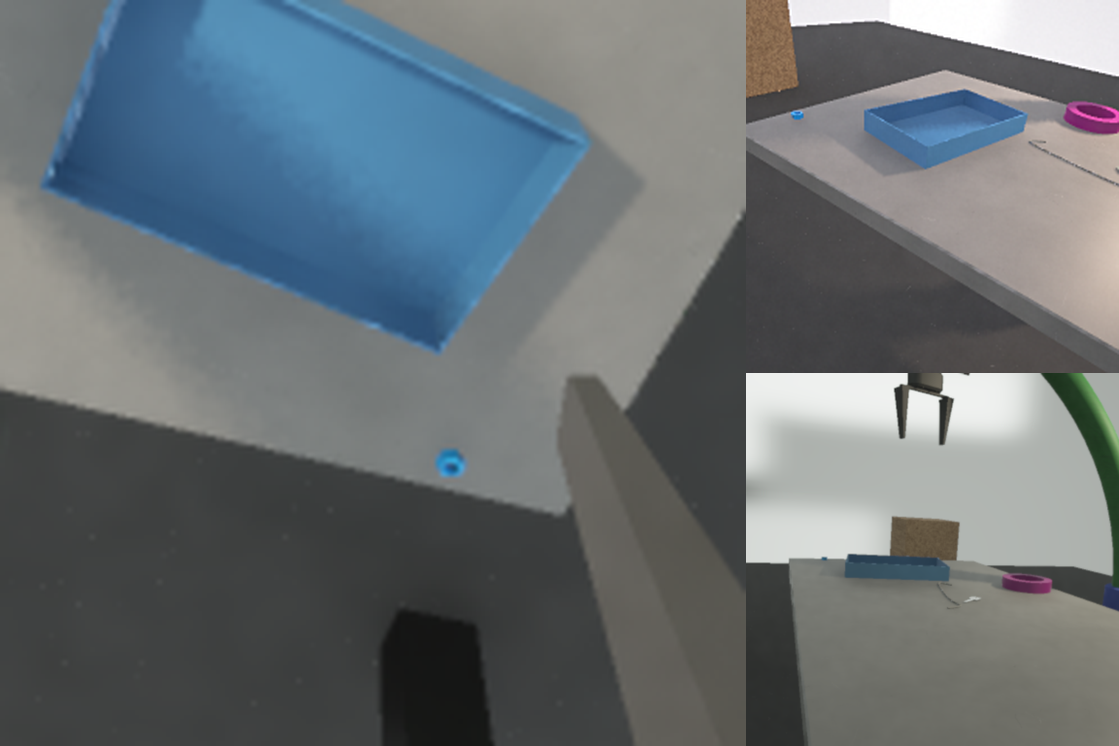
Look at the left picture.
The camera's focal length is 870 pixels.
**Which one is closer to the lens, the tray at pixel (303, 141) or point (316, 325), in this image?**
The tray at pixel (303, 141).

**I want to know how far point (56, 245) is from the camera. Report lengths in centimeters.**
~49.1 centimeters.

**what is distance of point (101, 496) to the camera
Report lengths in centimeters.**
~169.0 centimeters.

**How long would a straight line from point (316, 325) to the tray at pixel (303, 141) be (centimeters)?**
~12.6 centimeters.

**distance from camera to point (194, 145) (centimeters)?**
~44.8 centimeters.

